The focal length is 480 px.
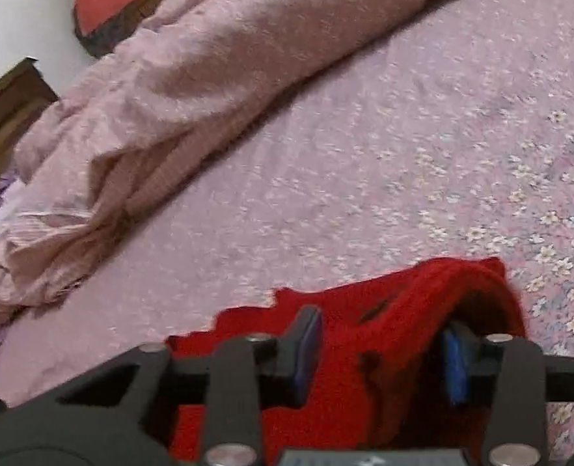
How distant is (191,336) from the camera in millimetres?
386

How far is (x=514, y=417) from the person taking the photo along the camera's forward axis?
0.063m

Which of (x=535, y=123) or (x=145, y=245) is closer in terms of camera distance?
(x=535, y=123)

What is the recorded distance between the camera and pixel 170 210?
0.671 meters

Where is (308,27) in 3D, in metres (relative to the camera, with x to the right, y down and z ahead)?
(0.021, -0.247, 0.549)

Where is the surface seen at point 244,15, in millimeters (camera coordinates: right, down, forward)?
(-60, -265, 558)

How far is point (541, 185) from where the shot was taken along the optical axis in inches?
10.00

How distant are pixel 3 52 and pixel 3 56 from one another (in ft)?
0.086

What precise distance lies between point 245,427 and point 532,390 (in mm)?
46

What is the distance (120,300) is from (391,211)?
39.8cm

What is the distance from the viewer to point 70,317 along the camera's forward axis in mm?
693

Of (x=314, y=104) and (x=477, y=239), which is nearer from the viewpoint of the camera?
(x=477, y=239)

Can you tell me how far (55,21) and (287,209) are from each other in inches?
99.49

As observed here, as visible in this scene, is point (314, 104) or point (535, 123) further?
point (314, 104)

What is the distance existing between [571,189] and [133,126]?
1.861ft

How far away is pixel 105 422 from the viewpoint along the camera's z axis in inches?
2.59

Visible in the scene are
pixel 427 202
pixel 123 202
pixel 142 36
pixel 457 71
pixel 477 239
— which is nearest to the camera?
pixel 477 239

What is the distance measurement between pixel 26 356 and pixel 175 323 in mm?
474

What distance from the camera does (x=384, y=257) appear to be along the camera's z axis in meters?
0.315

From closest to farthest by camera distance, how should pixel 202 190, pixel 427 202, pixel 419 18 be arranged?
pixel 427 202
pixel 419 18
pixel 202 190

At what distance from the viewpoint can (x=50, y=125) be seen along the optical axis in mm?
1122

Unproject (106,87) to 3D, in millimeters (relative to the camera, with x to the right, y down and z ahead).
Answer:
(-446, -337, 1078)

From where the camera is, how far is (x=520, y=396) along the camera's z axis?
0.225 feet
